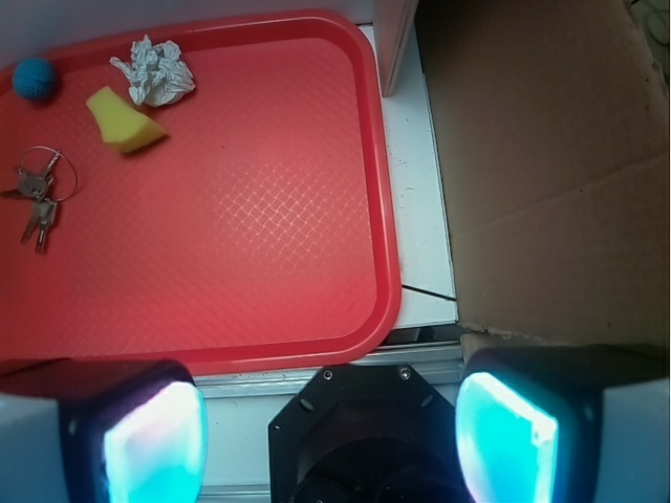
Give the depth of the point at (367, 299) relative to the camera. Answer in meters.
It's roughly 0.290m from the lens.
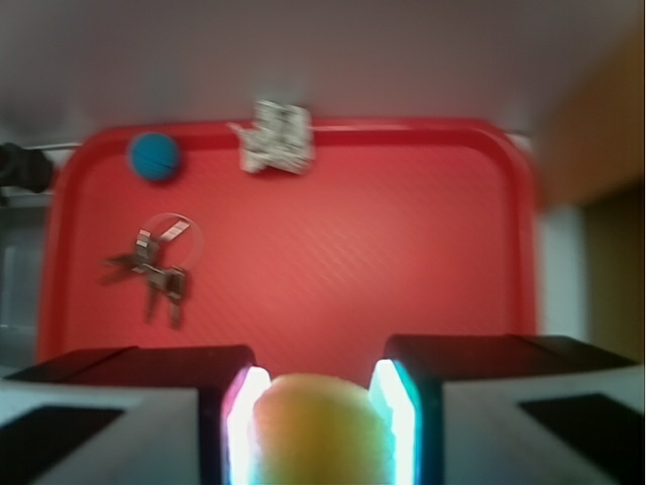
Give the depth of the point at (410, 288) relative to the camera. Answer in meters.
It's roughly 0.273m from the lens.
